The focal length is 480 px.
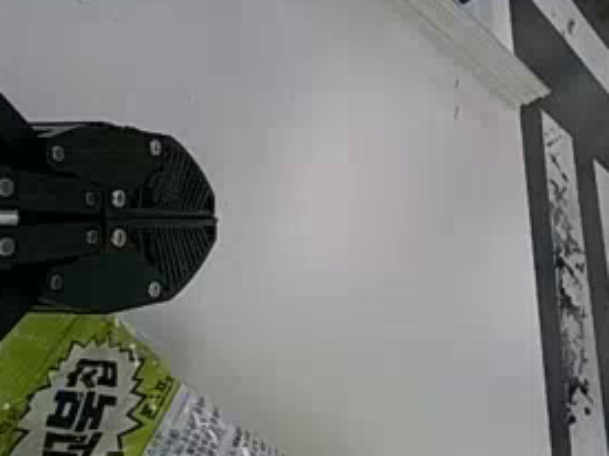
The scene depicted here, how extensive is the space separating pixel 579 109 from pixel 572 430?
80.46 inches

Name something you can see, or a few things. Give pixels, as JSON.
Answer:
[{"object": "snack bag", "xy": [54, 392]}]

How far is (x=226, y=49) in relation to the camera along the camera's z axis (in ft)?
1.03

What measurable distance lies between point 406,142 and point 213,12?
0.19 m

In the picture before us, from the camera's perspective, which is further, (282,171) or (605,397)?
(605,397)

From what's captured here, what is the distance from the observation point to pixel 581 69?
317.5cm

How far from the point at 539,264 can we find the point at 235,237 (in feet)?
7.11

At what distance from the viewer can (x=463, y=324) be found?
0.41 m

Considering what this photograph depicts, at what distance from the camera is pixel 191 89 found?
0.29 m

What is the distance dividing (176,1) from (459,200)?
0.959ft

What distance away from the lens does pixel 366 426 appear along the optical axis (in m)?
0.32

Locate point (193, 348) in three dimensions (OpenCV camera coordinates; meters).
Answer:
(-0.056, 0.062, 0.259)

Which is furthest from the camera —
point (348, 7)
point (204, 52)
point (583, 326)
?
point (583, 326)

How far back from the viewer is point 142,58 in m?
0.28

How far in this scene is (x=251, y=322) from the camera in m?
0.28

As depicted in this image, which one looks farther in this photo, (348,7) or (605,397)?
(605,397)

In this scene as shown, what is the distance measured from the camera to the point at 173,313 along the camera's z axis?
0.26 meters

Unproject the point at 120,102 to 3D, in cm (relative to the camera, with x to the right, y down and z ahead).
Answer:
(-9.5, -6.6, 26.3)
